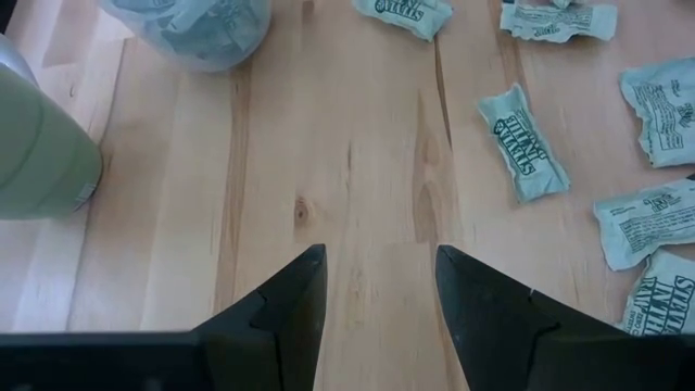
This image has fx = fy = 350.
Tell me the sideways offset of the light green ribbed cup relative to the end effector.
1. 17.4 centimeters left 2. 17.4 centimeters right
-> 1
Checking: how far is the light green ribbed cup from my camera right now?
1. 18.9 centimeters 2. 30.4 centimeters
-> 1
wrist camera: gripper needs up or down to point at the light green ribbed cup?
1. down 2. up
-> 2
